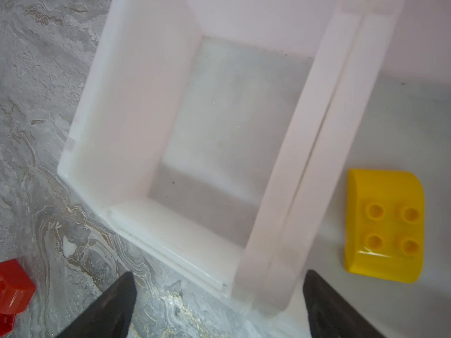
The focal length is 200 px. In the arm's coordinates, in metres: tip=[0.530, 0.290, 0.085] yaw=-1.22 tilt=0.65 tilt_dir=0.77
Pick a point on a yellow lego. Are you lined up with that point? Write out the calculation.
Yellow lego: pixel (384, 244)
Spot straight below the gripper: (225, 268)
Error right in the picture: about 0.085 m
Error up in the picture: about 0.013 m
Picture right, in the arm's axes = (cos(yaw), sin(yaw)) = (cos(-1.22), sin(-1.22)) = (0.344, -0.939)
Picture up, in the arm's axes = (-sin(yaw), cos(yaw)) = (0.939, 0.344)
Move = error right * picture right + error up * picture up = 0.085 * (0.344, -0.939) + 0.013 * (0.939, 0.344) = (0.041, -0.075) m
Goal = tip + move = (0.530, 0.290) + (0.041, -0.075) = (0.571, 0.215) m
Length of the move = sqrt(0.041^2 + (-0.075)^2) = 0.085 m
Lined up (within 0.02 m)? 0.085 >= 0.02, so no
